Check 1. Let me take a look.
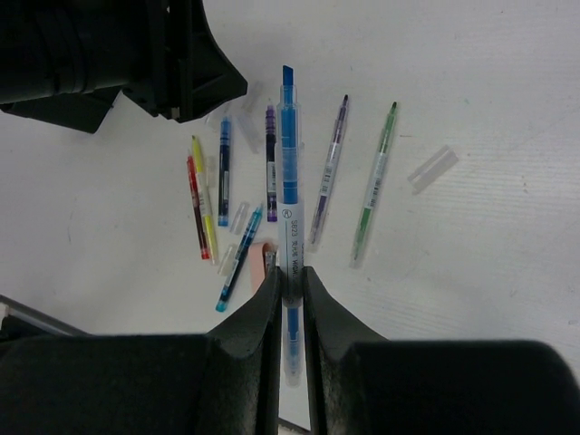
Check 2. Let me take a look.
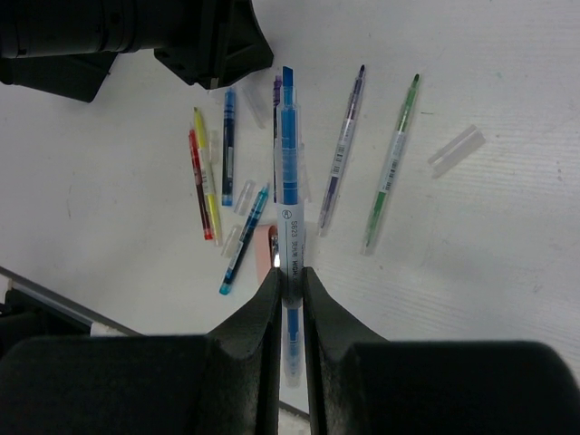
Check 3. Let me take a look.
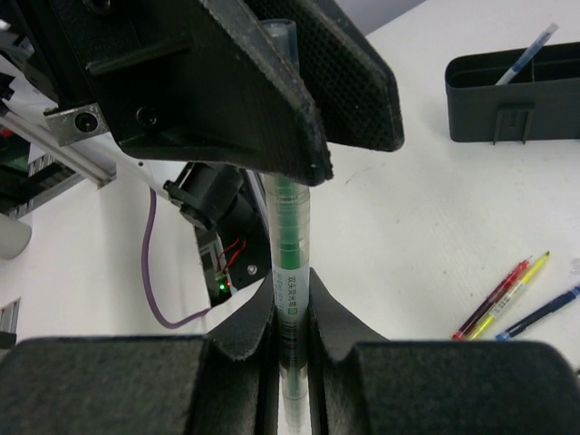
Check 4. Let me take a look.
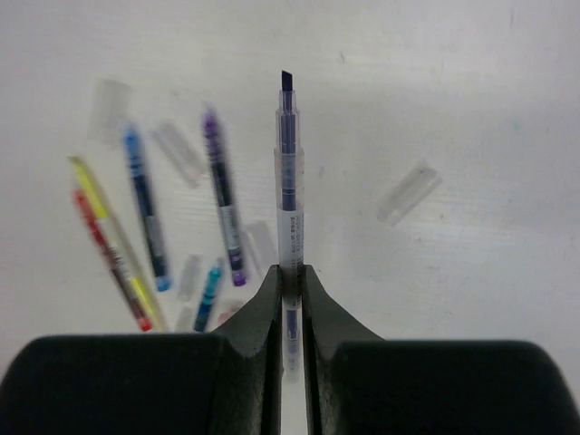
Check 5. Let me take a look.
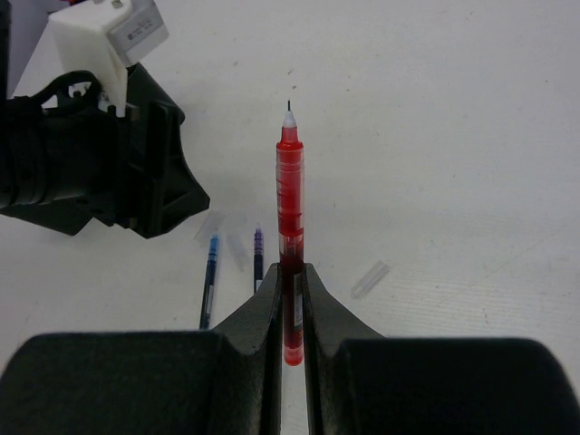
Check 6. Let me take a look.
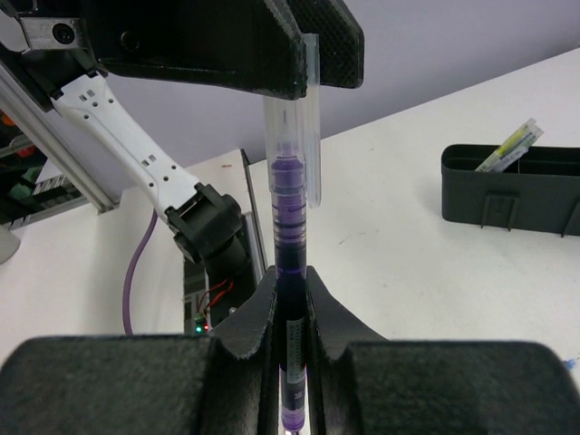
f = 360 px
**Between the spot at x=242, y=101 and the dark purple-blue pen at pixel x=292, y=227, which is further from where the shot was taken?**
the spot at x=242, y=101

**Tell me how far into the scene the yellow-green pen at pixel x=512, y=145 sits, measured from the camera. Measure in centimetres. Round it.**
approx. 42 centimeters

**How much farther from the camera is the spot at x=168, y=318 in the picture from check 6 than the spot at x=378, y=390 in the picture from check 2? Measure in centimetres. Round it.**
48 centimeters

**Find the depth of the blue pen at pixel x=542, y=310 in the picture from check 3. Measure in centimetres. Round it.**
approx. 35 centimeters

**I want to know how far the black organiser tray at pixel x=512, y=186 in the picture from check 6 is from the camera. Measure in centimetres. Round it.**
approx. 42 centimeters

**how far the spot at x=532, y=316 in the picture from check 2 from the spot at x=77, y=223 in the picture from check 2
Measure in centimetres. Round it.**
approx. 51 centimeters

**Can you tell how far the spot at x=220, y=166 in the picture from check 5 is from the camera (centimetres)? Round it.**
approx. 44 centimeters

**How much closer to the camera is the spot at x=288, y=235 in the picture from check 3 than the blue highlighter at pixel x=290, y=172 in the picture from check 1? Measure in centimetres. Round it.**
4 centimeters

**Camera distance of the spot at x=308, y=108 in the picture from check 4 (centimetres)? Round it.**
approx. 21 centimeters

